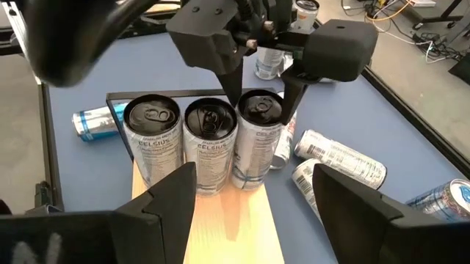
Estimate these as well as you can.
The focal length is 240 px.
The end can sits 0.146 m from the gripper's fingertips.
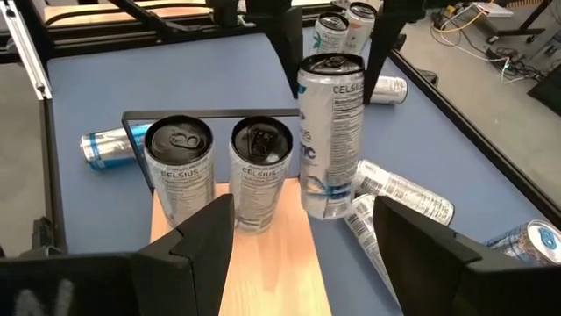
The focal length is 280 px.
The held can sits 0.133 m from the gripper's fingertips.
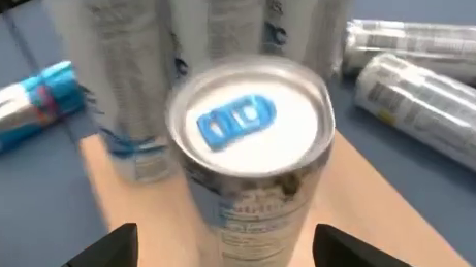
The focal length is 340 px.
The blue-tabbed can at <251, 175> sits 0.028 m from the gripper's fingertips.
